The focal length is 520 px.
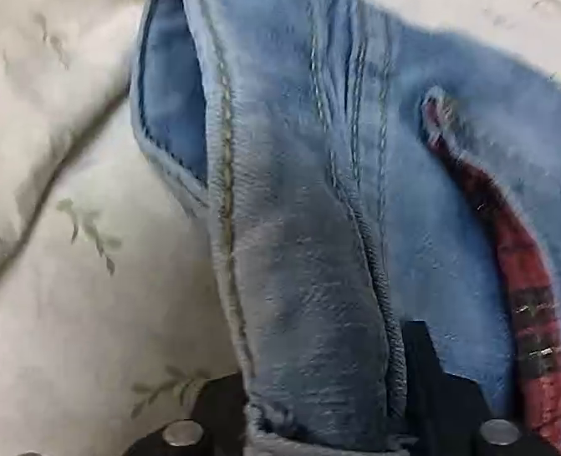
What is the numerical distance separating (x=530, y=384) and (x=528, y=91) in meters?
0.109

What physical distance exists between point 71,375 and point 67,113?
0.078 meters

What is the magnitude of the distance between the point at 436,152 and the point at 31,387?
12.8cm

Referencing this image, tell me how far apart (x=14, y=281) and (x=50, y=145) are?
0.041 m

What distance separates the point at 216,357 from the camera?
14.6cm

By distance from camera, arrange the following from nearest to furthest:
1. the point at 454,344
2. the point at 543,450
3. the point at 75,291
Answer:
the point at 543,450, the point at 454,344, the point at 75,291

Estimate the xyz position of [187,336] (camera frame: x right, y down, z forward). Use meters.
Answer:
(-0.027, 0.031, 0.145)

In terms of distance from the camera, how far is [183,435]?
81mm

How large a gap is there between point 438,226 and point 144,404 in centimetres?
9.2

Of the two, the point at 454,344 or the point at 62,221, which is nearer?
the point at 454,344

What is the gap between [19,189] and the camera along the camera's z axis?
13.3cm

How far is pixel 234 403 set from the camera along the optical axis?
92 mm

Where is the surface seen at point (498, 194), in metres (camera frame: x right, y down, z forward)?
(0.060, -0.009, 0.133)

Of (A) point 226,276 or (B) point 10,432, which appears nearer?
(A) point 226,276

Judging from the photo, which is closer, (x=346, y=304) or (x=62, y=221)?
(x=346, y=304)

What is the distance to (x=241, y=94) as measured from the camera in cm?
9.6

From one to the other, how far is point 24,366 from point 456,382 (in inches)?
4.34

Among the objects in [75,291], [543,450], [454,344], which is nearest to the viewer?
[543,450]

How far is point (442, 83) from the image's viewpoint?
0.473 feet

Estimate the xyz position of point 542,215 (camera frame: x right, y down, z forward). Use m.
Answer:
(0.085, -0.003, 0.153)

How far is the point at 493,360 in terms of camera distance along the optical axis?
0.119 metres

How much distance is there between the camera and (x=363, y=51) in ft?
0.432

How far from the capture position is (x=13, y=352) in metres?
0.127
